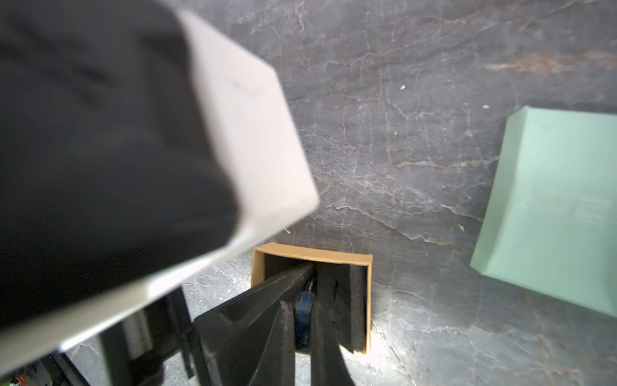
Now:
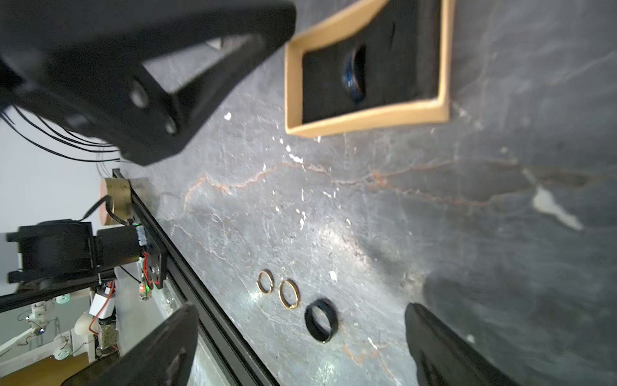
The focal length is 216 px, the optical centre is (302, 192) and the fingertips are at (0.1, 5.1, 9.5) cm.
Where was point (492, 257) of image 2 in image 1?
out of view
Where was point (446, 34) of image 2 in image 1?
[369, 310]
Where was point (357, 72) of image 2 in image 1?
[310, 301]
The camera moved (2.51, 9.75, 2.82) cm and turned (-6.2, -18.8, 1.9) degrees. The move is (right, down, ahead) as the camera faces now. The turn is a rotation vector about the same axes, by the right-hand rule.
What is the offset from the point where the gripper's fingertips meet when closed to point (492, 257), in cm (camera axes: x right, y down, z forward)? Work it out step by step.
Same point in image 1: out of view, so can't triangulate
Estimated depth ≈ 8.8 cm
Right of the camera ≈ 7.8 cm
Down from the camera ≈ 2.5 cm
From the fingertips = (right, down, depth) - fingertips = (7.8, 2.5, 8.8) - (0.1, 5.1, 9.5) = (7.7, -2.6, -0.7) cm
Would the fingertips close on that exact spot? no
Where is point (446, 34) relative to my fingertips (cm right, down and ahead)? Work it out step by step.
Same point in image 1: (369, 310)
Lens distortion: small
Without the rotation = (369, 310) rotated by (6.2, 18.8, -1.9) degrees = (457, 295)
Shift in y = 295 - 34 = 261 px
Pixels from centre = 295 - 192 = 103 px
Depth = (focal length * move down - pixels from centre * move ahead) / shift = (216 * 9.75 - 103 * 2.82) / 261 = (2106 - 290.46) / 261 = 1815.54 / 261 = 7.0 cm
Right of the camera ≈ 4.7 cm
Down from the camera ≈ -4.8 cm
From the fingertips = (right, down, depth) - fingertips = (4.7, -4.8, 7.0) - (0.1, 5.1, 9.5) = (4.6, -9.9, -2.5) cm
Would the fingertips close on that exact spot? no
